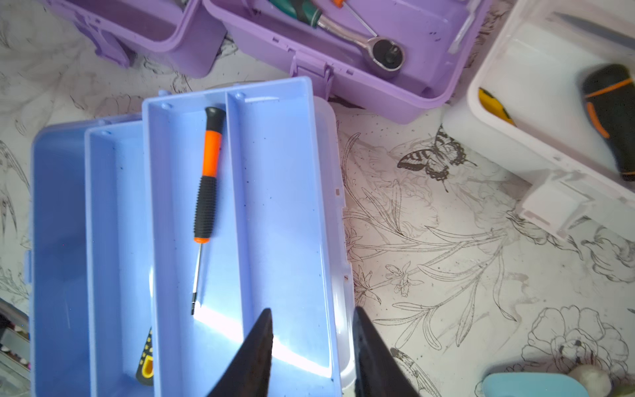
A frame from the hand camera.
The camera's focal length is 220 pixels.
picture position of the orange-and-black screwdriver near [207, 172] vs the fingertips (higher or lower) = higher
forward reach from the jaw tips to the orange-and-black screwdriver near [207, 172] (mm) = 93
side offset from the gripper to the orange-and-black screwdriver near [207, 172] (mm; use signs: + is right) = -80
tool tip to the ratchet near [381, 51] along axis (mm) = 244
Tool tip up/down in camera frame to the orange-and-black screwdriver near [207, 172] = up
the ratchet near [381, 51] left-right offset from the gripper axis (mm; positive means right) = 79
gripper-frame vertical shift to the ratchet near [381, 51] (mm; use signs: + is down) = -111
